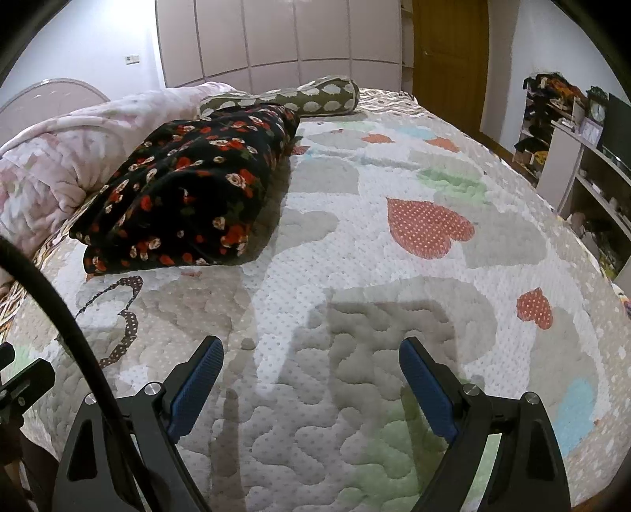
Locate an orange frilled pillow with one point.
Not in the image.
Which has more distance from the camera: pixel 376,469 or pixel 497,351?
Pixel 497,351.
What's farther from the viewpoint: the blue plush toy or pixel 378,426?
Not in view.
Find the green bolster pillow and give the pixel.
292,97
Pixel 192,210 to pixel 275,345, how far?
0.107 m.
